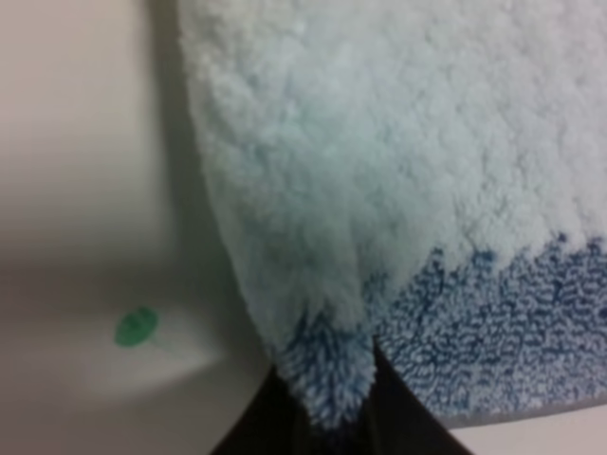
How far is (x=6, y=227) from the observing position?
0.099 metres

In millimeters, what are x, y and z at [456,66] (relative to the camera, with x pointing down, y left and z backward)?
(-29, -26, -102)

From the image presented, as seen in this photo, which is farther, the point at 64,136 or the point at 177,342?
the point at 177,342

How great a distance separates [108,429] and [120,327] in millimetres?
25

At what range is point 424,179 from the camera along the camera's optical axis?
0.104 m

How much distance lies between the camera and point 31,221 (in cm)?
10.0

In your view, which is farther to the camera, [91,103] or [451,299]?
[451,299]

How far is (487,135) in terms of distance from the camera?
10.7 centimetres

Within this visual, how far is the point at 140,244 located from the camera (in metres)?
0.107

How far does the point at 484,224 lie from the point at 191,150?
0.186 feet

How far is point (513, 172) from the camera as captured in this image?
0.110 metres

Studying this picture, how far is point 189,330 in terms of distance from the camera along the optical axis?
0.118m

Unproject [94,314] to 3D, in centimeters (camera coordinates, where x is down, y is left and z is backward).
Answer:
(1.6, 4.0, -11.1)

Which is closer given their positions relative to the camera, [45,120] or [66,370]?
[45,120]

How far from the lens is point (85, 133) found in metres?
0.096

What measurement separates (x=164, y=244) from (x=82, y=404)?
0.127 feet

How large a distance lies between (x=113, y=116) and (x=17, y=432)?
0.223ft

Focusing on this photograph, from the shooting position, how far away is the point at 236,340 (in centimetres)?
12.3

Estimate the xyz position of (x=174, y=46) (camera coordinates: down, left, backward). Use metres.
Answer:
(-0.029, 0.021, -0.094)
